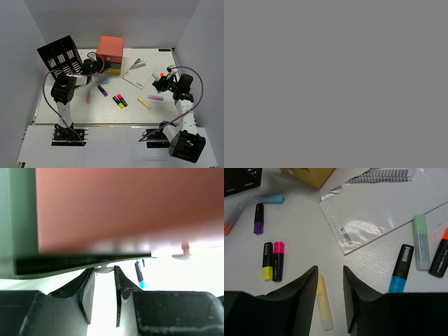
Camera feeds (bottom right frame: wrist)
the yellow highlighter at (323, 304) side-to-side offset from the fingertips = 2.2 cm left.
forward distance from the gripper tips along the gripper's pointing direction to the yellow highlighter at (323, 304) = 2.0 cm.
